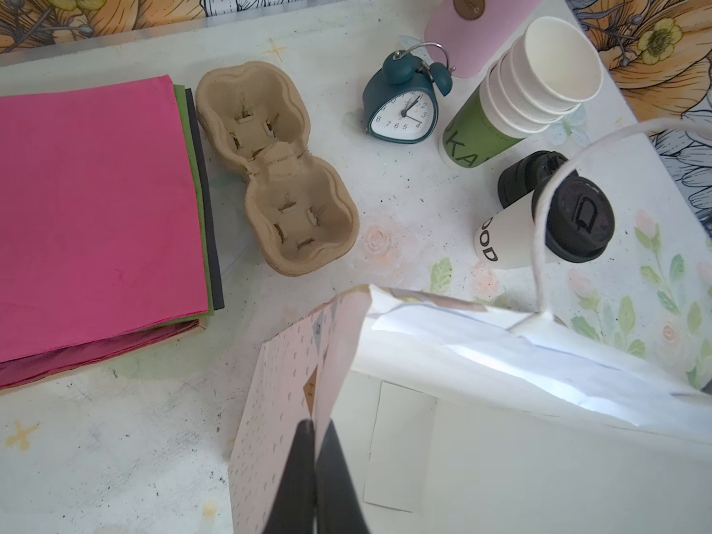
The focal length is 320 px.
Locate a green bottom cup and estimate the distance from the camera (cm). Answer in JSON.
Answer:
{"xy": [477, 135], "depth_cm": 39.2}

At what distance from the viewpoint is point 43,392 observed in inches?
9.92

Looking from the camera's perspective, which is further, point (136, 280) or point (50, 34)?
point (50, 34)

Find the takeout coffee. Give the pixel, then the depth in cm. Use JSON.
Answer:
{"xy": [501, 239], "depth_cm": 39.8}

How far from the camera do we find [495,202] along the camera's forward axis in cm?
47.6

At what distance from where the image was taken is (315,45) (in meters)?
0.42

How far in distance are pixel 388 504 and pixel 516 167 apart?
0.41 metres

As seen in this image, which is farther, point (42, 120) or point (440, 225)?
point (440, 225)

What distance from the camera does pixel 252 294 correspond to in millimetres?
332

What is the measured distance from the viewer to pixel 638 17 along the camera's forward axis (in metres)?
0.64

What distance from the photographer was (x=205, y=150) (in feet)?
1.12

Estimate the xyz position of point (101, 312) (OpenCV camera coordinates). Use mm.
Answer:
(-209, 35, 239)

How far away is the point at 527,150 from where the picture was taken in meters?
0.52

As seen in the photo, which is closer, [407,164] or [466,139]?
[466,139]

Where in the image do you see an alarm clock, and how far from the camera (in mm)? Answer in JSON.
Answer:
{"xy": [402, 109], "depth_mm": 385}

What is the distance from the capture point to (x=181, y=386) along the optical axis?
292 millimetres

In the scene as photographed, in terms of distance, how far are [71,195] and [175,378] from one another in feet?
0.58

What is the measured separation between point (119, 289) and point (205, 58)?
0.936ft

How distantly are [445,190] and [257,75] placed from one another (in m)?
0.27

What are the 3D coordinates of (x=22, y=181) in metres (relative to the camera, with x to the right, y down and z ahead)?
(-0.277, -0.067, 0.230)
